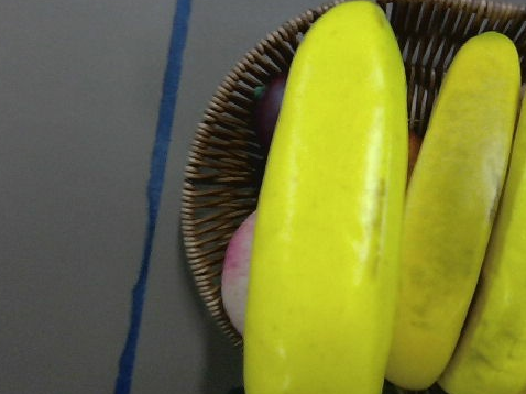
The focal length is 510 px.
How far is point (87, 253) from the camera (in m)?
0.33
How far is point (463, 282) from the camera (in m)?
0.21
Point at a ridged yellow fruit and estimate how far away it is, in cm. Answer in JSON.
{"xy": [457, 179], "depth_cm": 21.9}
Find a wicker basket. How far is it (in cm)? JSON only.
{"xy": [433, 22], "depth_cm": 27.2}
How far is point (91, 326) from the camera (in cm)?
32.8
